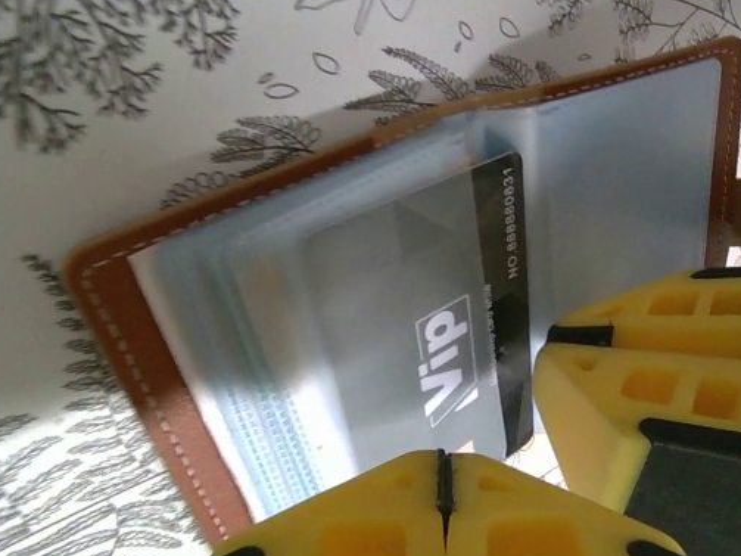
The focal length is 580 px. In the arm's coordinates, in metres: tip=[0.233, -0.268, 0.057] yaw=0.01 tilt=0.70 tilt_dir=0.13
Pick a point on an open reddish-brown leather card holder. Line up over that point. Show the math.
Open reddish-brown leather card holder: at (620, 167)
Spot straight below the gripper: (335, 392)
Gap right in the picture ≈ 0.078 m
Gap up in the picture ≈ 0.037 m
Picture right, in the arm's axes = (cos(yaw), sin(yaw)) = (cos(0.01), sin(0.01)) = (1.000, 0.010)
Picture up, in the arm's axes = (-sin(yaw), cos(yaw)) = (-0.010, 1.000)
Move = gap right × picture right + gap up × picture up = 0.078 × (1.000, 0.010) + 0.037 × (-0.010, 1.000) = (0.078, 0.038) m
Target = tip + move = (0.233, -0.268) + (0.078, 0.038) = (0.311, -0.230) m
Distance to move = √(0.078² + 0.038²) = 0.087 m
Lined up to begin with (within 0.02 m)? 0.087 ≥ 0.02, so no
